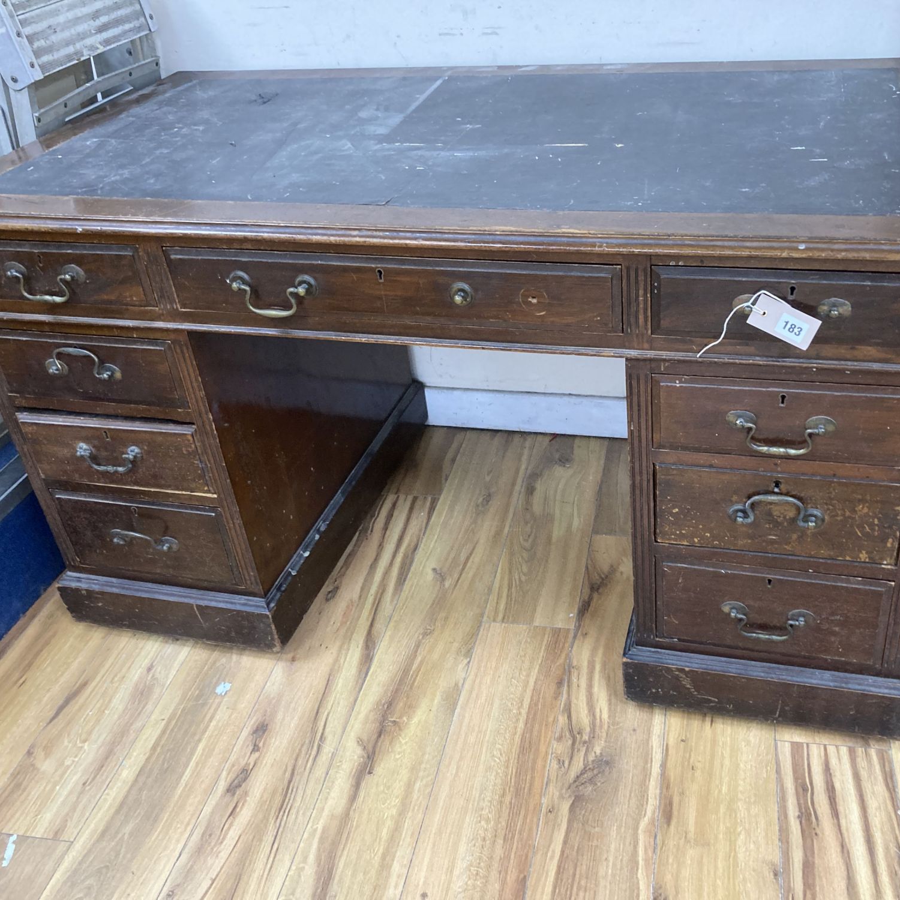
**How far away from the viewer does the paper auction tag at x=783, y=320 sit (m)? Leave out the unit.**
1.60

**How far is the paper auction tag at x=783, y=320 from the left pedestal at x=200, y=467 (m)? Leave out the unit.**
0.86

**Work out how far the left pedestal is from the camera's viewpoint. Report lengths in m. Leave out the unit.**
1.98

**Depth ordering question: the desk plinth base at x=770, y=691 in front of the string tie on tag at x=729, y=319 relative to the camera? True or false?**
false

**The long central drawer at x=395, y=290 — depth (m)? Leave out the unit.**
1.71

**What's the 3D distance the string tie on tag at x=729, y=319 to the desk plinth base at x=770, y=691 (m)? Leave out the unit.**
0.58

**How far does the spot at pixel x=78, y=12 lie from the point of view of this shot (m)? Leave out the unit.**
2.06

